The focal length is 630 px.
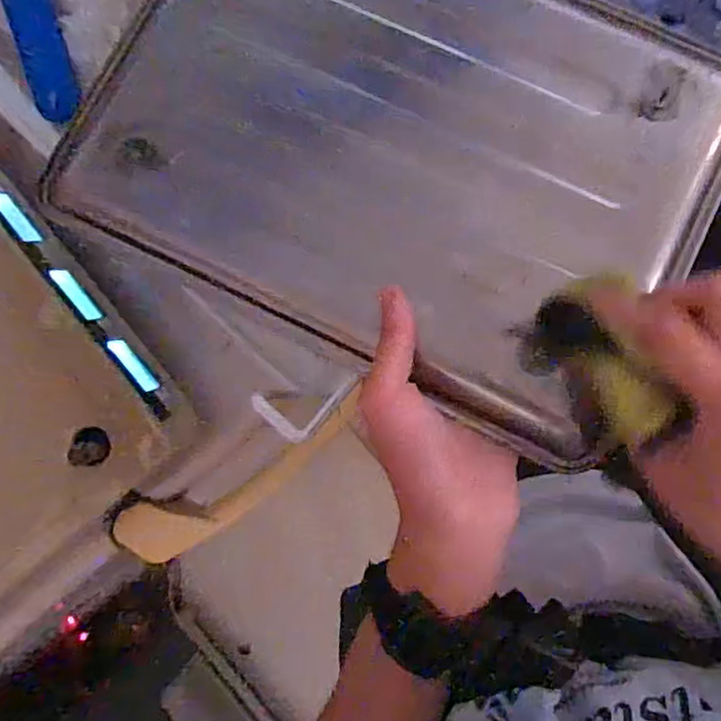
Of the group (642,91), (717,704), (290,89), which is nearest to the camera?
(717,704)

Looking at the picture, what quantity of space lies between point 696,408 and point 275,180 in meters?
0.243

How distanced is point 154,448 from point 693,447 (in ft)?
1.448

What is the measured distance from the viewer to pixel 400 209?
13.07 inches

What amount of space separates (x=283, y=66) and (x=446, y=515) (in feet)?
0.823

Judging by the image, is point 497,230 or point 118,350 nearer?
point 497,230

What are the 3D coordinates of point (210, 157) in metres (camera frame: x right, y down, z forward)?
(-0.080, -0.113, 0.355)

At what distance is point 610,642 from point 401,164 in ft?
0.956

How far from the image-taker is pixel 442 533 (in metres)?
0.295

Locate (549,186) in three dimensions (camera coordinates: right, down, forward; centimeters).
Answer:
(9.9, -9.1, 31.3)

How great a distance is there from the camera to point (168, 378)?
609 millimetres

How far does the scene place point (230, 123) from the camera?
352mm

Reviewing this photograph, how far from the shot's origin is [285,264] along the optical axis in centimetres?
34.8

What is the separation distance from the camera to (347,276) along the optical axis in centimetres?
34.0

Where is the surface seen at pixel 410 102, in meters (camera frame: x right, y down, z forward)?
(0.028, -0.140, 0.333)

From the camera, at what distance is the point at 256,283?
35.2 centimetres

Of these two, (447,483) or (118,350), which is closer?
(447,483)

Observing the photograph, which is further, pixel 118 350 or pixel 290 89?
pixel 118 350

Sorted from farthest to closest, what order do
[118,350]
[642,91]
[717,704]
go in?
[118,350] → [642,91] → [717,704]

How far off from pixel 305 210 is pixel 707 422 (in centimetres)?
22.7

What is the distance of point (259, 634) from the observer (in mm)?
1421

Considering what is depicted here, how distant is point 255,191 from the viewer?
0.352 metres

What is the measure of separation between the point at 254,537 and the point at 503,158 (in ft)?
4.037
